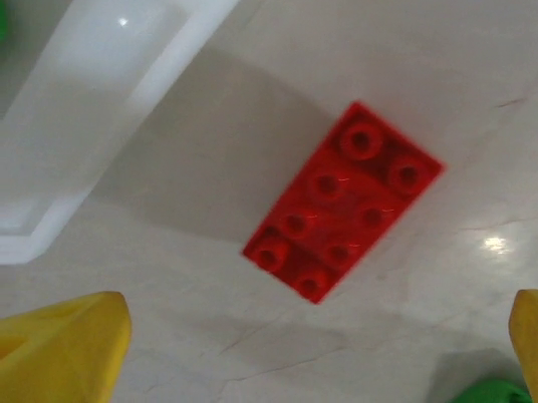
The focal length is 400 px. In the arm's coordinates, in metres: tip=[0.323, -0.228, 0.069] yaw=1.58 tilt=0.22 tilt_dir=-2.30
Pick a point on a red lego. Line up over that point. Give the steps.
Red lego: pixel (341, 199)
Where the gripper would land: (333, 251)
Error right in the picture ≈ 0.002 m
Error up in the picture ≈ 0.017 m
Picture right, in the arm's axes = (cos(yaw), sin(yaw)) = (cos(1.58), sin(1.58)) = (-0.009, 1.000)
Picture up, in the arm's axes = (-sin(yaw), cos(yaw)) = (-1.000, -0.009)
Move = error right × picture right + error up × picture up = 0.002 × (-0.009, 1.000) + 0.017 × (-1.000, -0.009) = (-0.017, 0.002) m
Goal = tip + move = (0.323, -0.228) + (-0.017, 0.002) = (0.306, -0.226) m
Distance to move = √((-0.017)² + 0.002²) = 0.017 m
Lined up to begin with (within 0.02 m)? 0.017 < 0.02, so yes
